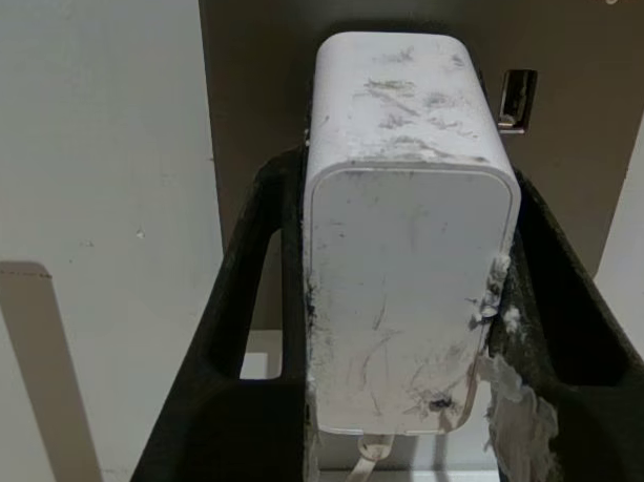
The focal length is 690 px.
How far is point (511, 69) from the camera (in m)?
0.14
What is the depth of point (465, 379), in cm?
11.7
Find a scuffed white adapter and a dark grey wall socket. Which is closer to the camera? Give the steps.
Scuffed white adapter: at (409, 238), depth ≈ 10.1 cm
Dark grey wall socket: at (603, 60), depth ≈ 13.5 cm
Comparison: 10.1 < 13.5
Answer: scuffed white adapter
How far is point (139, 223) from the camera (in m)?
0.16
